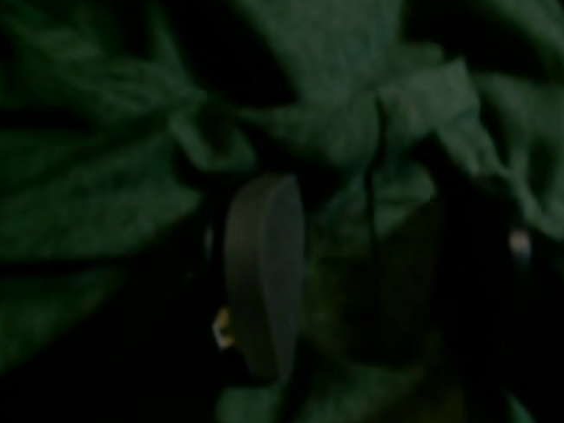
distance from the surface at (350, 268) to the surface at (530, 108)?
Answer:
0.057 metres
distance from the surface at (399, 309) to the surface at (506, 110)?
Answer:
0.054 metres
distance from the surface at (343, 276) to the surface at (518, 110)?
Answer:
0.057 metres
I'd like the distance from the camera to the surface at (530, 108).
Answer:
0.106 metres
Find the distance between the surface at (399, 309) and the camera.
Answer:
0.105 metres
Would the surface at (350, 268) be more than 0.04 metres from the camera in this shot?
Answer:
Yes
Is the surface at (506, 110) out past 0.073 metres from the camera?
Answer:
Yes
